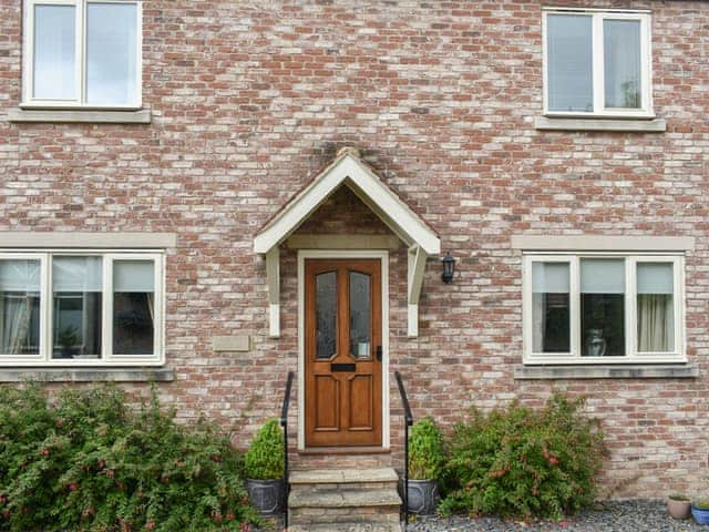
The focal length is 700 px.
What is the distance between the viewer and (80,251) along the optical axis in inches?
328

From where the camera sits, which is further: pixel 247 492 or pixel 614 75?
pixel 614 75

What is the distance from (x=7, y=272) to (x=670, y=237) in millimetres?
8113

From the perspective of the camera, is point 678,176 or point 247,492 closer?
point 247,492

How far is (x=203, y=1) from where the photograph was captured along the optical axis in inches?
336

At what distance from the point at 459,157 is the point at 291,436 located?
3.97 meters

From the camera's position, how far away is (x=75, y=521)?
7.23 m

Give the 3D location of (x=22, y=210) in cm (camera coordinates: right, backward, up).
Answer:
(-392, -829, 66)

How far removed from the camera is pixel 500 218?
8727mm

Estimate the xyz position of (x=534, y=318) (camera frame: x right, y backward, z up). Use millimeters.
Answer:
(2247, -8758, -657)

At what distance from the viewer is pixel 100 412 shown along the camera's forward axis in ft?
25.2

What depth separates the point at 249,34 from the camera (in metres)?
8.58

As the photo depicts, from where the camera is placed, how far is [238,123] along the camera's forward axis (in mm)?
8531

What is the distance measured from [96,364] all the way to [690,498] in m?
7.41

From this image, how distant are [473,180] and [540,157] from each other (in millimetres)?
897

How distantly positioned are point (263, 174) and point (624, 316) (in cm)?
485

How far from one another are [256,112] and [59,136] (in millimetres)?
2356

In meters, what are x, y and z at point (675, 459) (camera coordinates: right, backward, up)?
(3.98, -8.72, -2.40)

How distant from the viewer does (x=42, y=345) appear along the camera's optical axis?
8250 millimetres

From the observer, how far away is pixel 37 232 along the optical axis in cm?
828
